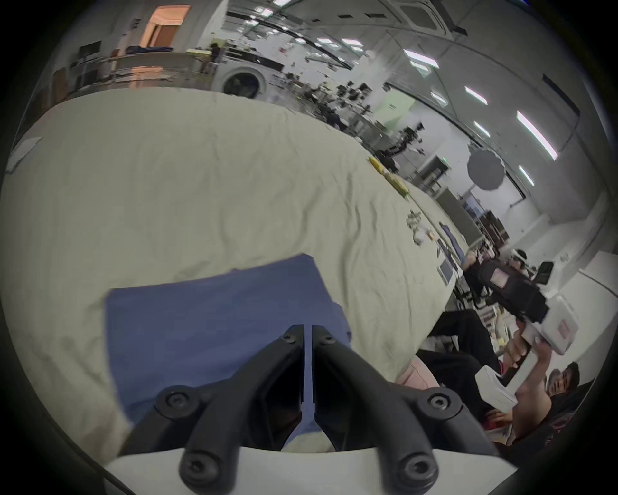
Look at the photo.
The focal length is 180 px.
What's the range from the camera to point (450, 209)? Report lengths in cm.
Roughly 260.4 cm from the viewpoint.
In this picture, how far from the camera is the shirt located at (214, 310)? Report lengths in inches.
Close to 6.2 in.
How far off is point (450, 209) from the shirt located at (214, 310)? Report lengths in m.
It's about 3.660 m.
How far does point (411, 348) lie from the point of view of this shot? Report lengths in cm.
Somewhere near 26.7 cm.
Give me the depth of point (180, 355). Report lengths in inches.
It's 3.7 in away.
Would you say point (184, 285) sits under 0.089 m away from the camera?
No
